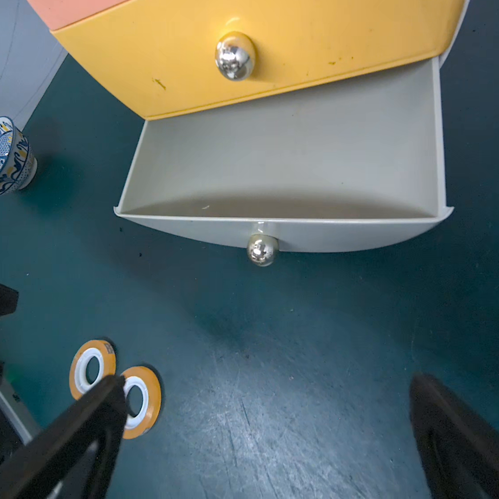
(1) How far should the hand move laterally to line up with the silver knob at pixel (235, 47)?
Solution: 1.7cm left.
(2) How far should the hand move laterally to line up with the yellow drawer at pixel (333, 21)?
Solution: 3.3cm right.
(3) Looking through the gripper camera, what's the vertical distance between the gripper's aim line and the silver knob at pixel (235, 47)?
Solution: 9.7cm up.
